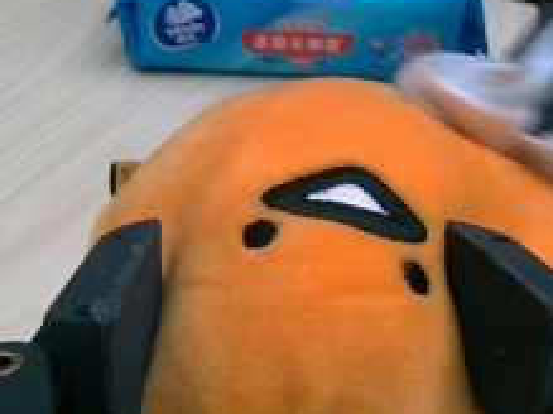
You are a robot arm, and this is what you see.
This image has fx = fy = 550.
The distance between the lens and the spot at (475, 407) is 3 in.
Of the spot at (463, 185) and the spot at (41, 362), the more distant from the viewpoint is the spot at (463, 185).
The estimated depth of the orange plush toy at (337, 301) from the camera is 3 in.
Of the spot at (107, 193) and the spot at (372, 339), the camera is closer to the spot at (372, 339).
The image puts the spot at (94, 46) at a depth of 13 in.
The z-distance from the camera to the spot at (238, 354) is 3 in.
